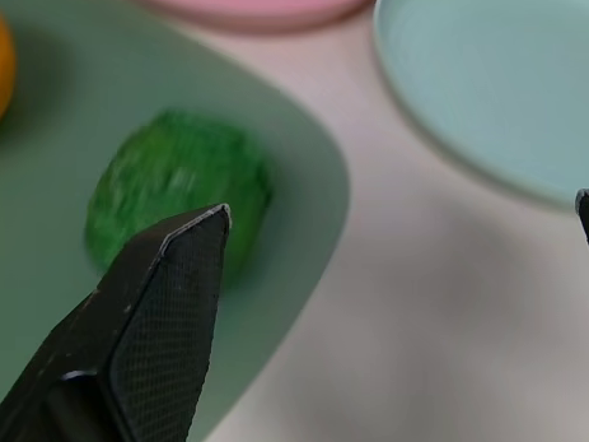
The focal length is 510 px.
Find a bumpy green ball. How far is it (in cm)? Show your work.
Pixel: (187, 162)
Opposite edges: (96, 188), (272, 197)
Apparent size = sqrt((272 - 96)^2 + (197 - 188)^2) = 176 px
Physical size ≈ 5.2 cm
Distance = focal length * physical size / apparent size = 510 * 5.2 / 176 = 15.1 cm
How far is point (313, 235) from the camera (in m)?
0.20
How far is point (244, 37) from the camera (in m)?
0.27
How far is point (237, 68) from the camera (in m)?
0.25
